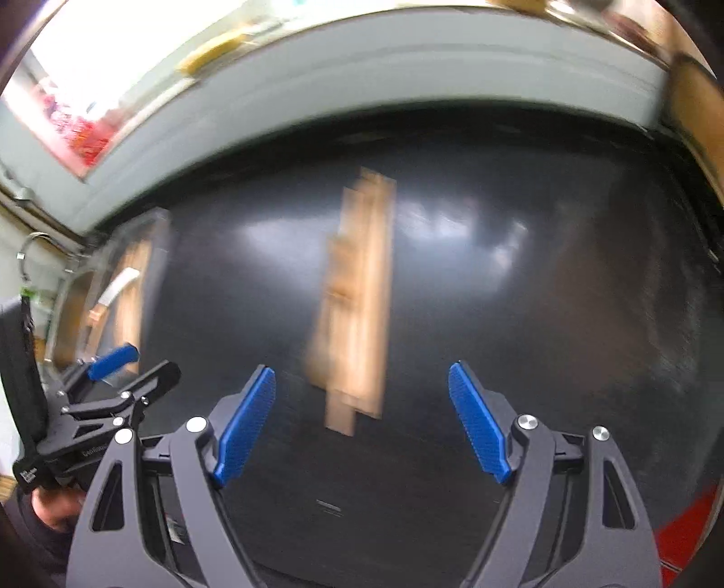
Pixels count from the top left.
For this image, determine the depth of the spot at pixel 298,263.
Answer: I'd estimate 27.4 centimeters.
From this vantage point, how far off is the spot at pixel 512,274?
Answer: 21.7 centimeters.
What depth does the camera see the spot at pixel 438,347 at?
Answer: Approximately 21.2 centimeters.
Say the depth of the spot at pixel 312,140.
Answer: It's about 34.4 centimeters away.
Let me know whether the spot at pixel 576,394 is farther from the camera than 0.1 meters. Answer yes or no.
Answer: yes
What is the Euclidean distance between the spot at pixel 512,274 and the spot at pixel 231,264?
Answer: About 29.8 centimeters, straight-line.
